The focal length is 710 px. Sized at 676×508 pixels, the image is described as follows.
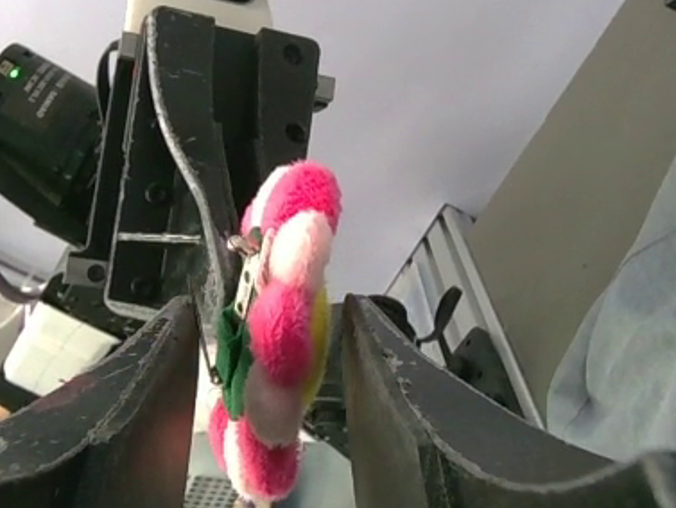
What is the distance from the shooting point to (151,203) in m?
0.222

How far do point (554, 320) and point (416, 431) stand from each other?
422mm

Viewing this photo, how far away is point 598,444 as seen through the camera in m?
0.366

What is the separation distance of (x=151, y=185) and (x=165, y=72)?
36 millimetres

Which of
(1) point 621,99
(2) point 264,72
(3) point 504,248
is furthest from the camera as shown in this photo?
(3) point 504,248

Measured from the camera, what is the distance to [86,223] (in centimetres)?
32.6

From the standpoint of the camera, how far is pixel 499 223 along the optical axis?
61.6 cm

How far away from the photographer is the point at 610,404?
0.383 m

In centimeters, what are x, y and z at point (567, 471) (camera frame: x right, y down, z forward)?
(2.1, 2.0, 6.7)

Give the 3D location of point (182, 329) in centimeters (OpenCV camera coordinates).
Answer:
(-2.7, 1.3, 12.2)

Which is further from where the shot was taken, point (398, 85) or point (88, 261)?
point (398, 85)

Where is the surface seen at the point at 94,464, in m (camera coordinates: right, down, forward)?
(-0.024, 0.020, 0.068)

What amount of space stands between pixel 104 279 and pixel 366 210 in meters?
0.530

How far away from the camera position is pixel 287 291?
12.6 centimetres

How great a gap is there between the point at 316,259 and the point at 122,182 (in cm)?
11.7

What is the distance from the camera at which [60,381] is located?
19.44 inches

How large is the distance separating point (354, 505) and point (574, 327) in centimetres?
28.1

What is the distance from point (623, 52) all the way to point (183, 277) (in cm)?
45.5

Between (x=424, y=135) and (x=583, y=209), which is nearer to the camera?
(x=583, y=209)

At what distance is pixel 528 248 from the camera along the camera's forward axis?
0.554m

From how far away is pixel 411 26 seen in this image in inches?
25.51

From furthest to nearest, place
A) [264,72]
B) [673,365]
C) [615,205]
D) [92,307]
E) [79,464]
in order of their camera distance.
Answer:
1. [615,205]
2. [92,307]
3. [673,365]
4. [264,72]
5. [79,464]

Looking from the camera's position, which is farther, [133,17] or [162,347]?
[133,17]
